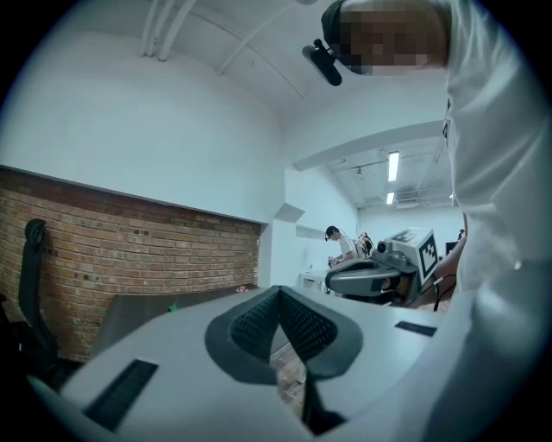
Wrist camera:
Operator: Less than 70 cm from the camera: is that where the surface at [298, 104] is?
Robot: No.
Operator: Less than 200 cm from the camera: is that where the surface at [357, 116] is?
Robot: Yes.
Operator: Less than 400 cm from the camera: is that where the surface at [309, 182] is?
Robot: Yes.
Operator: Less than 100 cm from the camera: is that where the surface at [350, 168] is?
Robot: No.
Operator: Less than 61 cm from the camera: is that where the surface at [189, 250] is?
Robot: No.
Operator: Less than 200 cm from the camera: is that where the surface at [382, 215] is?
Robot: No.
